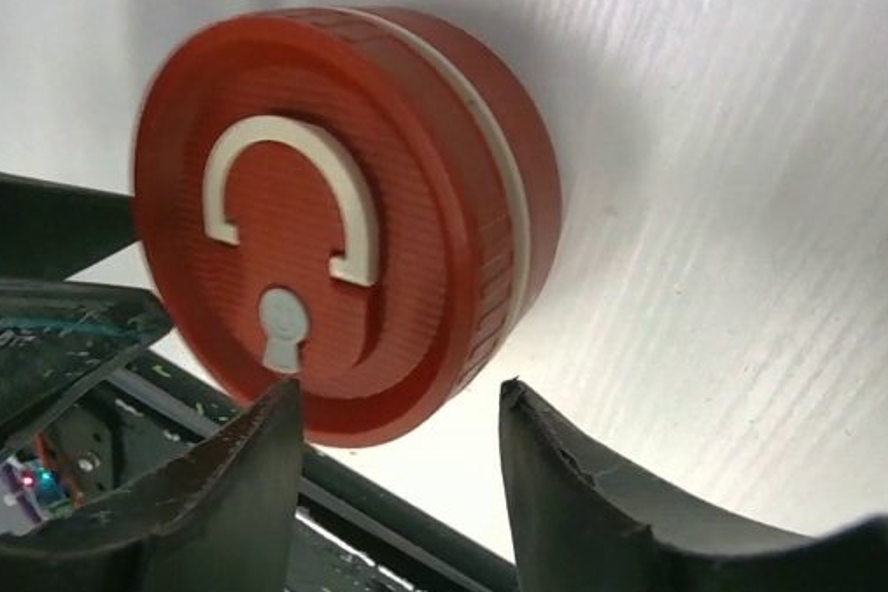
> does the cream C-shaped handle fall within 2 centimeters of gripper tips
Answer yes or no.
No.
